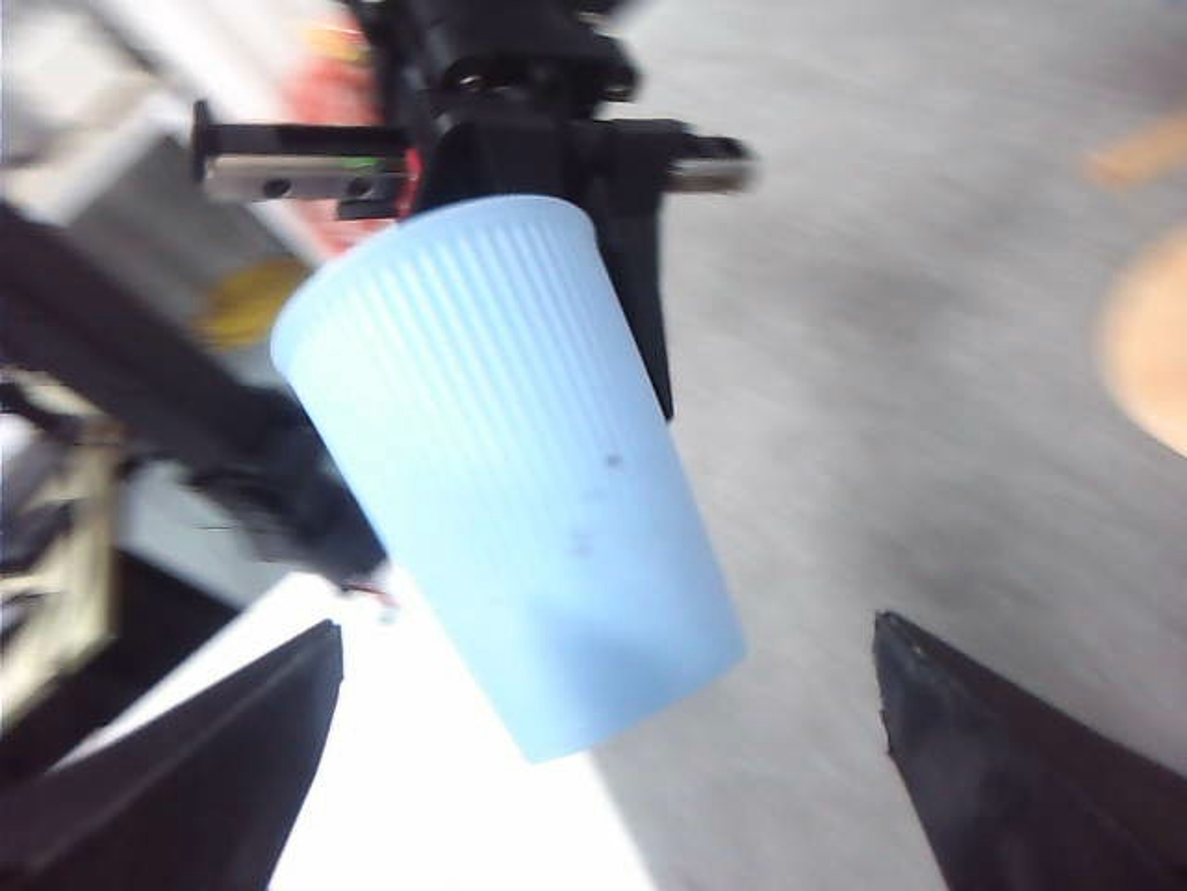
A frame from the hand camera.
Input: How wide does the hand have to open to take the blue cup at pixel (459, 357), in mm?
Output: 64 mm
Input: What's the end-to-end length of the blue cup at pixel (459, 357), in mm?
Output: 106 mm
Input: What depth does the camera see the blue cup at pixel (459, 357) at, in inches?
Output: 6.3 in
